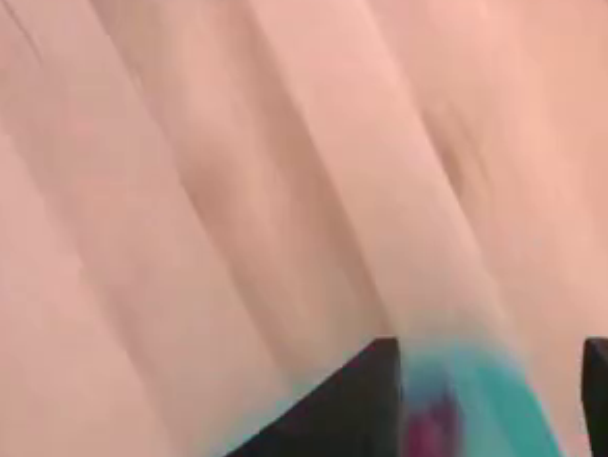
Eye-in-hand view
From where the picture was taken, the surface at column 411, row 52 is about 25.1 cm away.
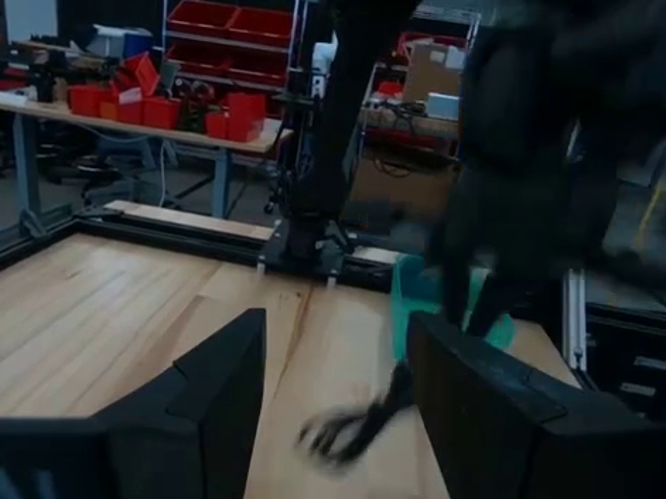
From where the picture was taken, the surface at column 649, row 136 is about 21.7 cm away.
